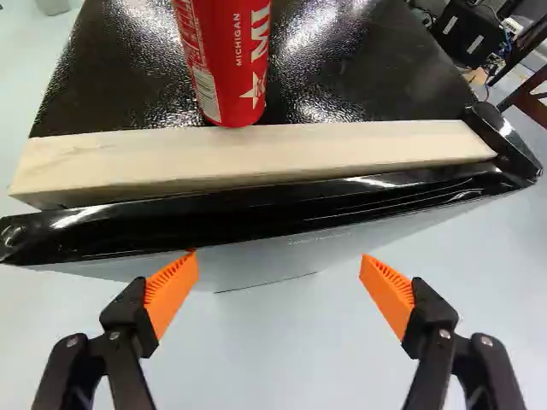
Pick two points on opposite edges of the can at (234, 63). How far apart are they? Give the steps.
Actual size ≈ 5.5 cm
Edges: (187, 63), (267, 63)
Size in pixels = 267 - 187 = 80 px
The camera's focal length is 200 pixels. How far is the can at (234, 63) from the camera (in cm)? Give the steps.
Depth = focal length · actual size / size in pixels = 200 · 5.5 / 80 = 13.8 cm
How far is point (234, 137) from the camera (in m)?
0.178
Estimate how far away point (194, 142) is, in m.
0.170
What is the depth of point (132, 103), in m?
0.184
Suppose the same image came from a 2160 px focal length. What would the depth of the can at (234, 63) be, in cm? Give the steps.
Depth = focal length · actual size / size in pixels = 2160 · 5.5 / 80 = 148.5 cm
